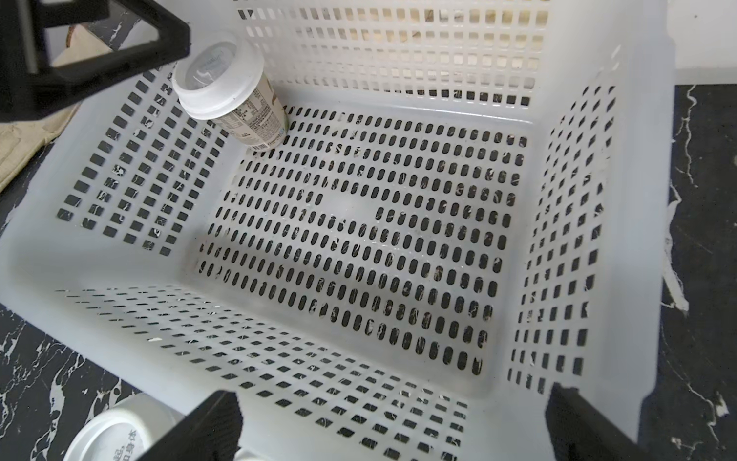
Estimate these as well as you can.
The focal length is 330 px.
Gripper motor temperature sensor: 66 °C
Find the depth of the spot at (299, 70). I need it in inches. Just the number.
12.2
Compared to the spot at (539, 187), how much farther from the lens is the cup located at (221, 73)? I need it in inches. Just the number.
2.1
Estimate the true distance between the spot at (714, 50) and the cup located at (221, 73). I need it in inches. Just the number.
14.6
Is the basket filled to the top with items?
No, the basket is mostly empty.
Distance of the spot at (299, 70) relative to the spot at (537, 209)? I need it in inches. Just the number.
9.4
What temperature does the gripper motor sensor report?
The gripper motor sensor reports 66 °C.
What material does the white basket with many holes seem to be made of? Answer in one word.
Plastic
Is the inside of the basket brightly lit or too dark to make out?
The inside of the basket is brightly lit and easy to make out.
